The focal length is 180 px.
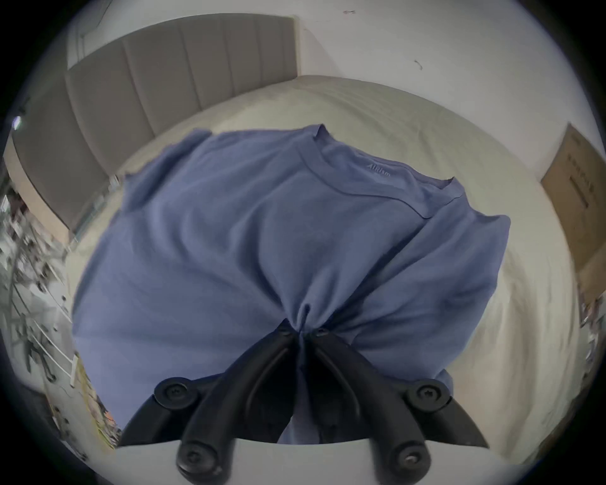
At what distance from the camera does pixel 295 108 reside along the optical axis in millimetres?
244

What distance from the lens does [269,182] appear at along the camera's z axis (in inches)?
6.51

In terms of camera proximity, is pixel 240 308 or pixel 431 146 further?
pixel 431 146

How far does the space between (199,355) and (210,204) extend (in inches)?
5.31

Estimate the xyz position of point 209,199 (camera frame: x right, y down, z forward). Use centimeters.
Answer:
(-9.4, -4.4, 16.0)

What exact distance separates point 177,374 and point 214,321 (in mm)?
63

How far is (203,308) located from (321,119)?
27.1 centimetres

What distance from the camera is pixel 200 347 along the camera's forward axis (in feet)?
0.353

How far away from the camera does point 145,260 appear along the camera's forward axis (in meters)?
0.137

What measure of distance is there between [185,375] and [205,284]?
0.080 m

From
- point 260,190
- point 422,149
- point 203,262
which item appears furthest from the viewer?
point 422,149

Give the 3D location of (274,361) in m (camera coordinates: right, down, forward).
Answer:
(-0.012, 0.051, 0.066)

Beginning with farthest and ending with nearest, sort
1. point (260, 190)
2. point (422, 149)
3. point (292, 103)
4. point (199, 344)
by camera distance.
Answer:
point (292, 103) → point (422, 149) → point (260, 190) → point (199, 344)

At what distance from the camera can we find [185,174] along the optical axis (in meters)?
0.181

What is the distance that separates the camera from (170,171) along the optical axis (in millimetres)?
193

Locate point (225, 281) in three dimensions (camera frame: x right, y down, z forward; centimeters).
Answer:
(-6.1, 3.0, 12.9)

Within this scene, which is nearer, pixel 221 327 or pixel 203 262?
pixel 221 327

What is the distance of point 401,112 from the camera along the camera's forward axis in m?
0.268

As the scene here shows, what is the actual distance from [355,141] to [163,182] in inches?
10.03

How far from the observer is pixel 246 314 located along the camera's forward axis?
0.119 meters

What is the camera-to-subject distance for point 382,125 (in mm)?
218

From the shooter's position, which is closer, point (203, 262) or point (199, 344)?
point (199, 344)

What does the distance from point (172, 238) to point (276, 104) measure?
0.282 metres
